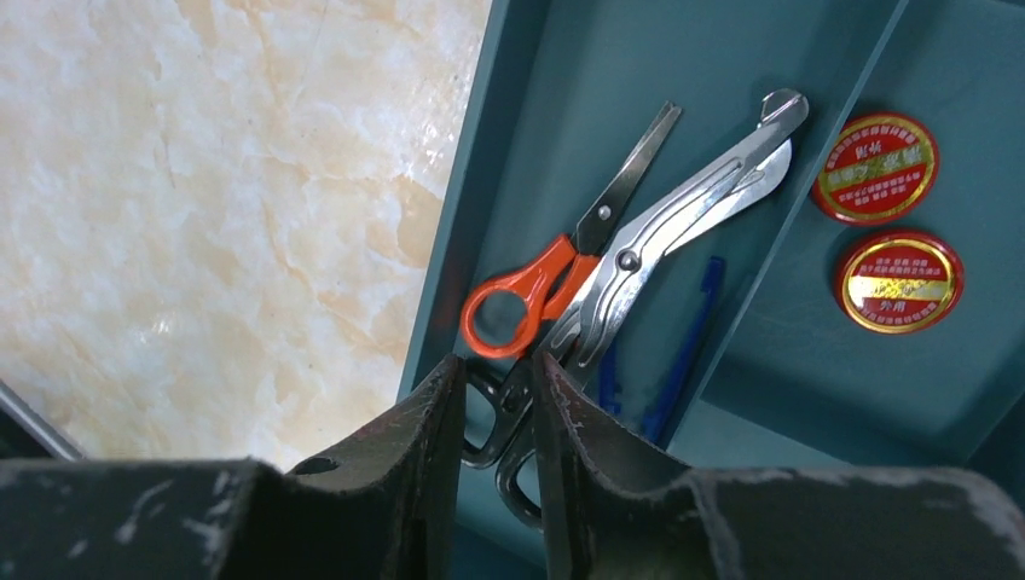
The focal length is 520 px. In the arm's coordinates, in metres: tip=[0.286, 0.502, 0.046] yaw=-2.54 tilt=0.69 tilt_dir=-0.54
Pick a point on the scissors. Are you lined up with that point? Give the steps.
Scissors: pixel (571, 254)
Where the gripper would land if lowered vertically: (515, 347)
Gap right in the image ≈ 0.017 m
Gap up in the image ≈ 0.030 m
Image right, in the arm's axes = (cos(yaw), sin(yaw)) = (cos(-2.54), sin(-2.54)) = (-0.824, -0.566)
Image up, in the arm's axes = (-sin(yaw), cos(yaw)) = (0.566, -0.824)
Move = gap right × image right + gap up × image up = 0.017 × (-0.824, -0.566) + 0.030 × (0.566, -0.824) = (0.003, -0.034) m
New position = tip + move = (0.286, 0.502) + (0.003, -0.034) = (0.289, 0.468) m
Distance to move = √(0.003² + (-0.034)²) = 0.034 m
Lined up (within 0.02 m)? 0.034 ≥ 0.02, so no
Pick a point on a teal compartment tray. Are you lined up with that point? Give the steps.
Teal compartment tray: pixel (585, 65)
Where the gripper would land if lowered vertically: (515, 347)
Gap right in the image ≈ 0.019 m
Gap up in the image ≈ 0.080 m
Image right, in the arm's axes = (cos(yaw), sin(yaw)) = (cos(-2.54), sin(-2.54)) = (-0.824, -0.566)
Image up, in the arm's axes = (-sin(yaw), cos(yaw)) = (0.566, -0.824)
Move = gap right × image right + gap up × image up = 0.019 × (-0.824, -0.566) + 0.080 × (0.566, -0.824) = (0.030, -0.077) m
New position = tip + move = (0.286, 0.502) + (0.030, -0.077) = (0.316, 0.425) m
Distance to move = √(0.030² + (-0.077)²) = 0.083 m
Lined up (within 0.02 m)? 0.083 ≥ 0.02, so no
